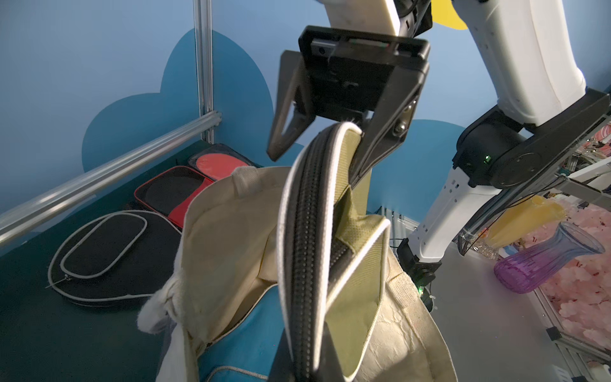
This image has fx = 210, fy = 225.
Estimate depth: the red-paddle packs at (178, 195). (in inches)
20.7
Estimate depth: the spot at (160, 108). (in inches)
23.2
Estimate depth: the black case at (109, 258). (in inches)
15.1
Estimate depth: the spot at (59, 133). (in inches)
15.9
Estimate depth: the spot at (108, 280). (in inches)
14.3
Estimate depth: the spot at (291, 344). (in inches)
2.6
